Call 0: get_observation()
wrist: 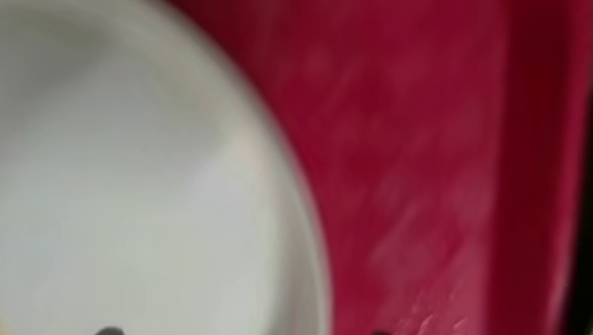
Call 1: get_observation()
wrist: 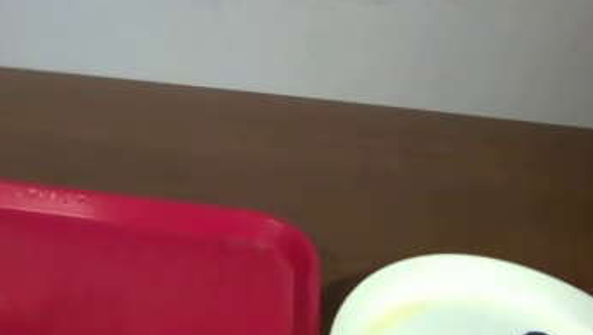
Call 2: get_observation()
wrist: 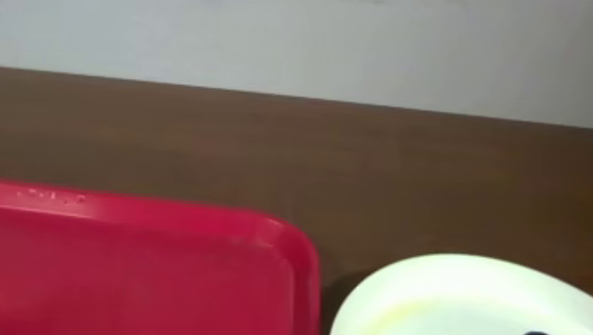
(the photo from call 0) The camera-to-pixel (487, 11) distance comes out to 5.6 inches.
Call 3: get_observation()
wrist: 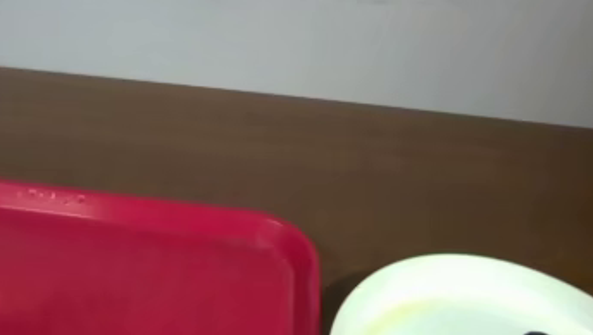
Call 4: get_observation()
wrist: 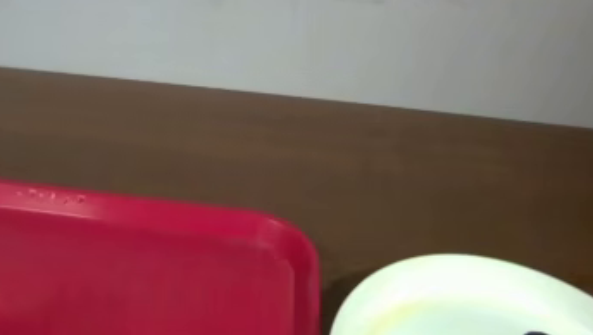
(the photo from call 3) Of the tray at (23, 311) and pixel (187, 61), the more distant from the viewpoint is pixel (187, 61).
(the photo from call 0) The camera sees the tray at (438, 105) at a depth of 5.9 inches.
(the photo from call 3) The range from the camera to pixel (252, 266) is 14.7 inches.
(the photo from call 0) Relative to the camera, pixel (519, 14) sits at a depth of 5.5 inches.
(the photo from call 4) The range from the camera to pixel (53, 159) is 17.8 inches.
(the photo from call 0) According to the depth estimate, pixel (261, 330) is 6.5 inches from the camera.
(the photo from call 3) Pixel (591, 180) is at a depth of 21.5 inches.
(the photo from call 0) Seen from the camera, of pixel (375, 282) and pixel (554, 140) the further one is pixel (375, 282).
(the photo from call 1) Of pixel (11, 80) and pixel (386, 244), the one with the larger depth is pixel (11, 80).
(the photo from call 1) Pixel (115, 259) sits 14.0 inches from the camera.
